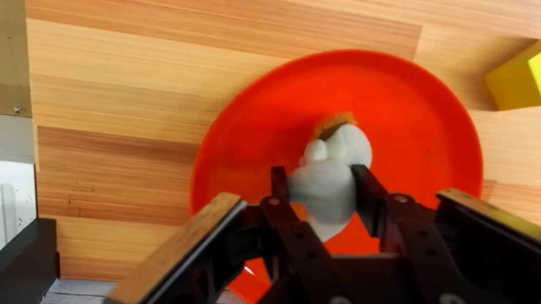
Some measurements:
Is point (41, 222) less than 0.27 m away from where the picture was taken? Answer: yes
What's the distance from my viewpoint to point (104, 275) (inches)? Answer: 8.8 in.
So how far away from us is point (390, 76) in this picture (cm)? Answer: Roughly 19.1 cm from the viewpoint.
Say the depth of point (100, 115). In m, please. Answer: That's 0.192 m.
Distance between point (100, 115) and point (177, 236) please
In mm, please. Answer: They're about 126 mm apart.
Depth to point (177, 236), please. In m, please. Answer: The camera is 0.103 m from point (177, 236).
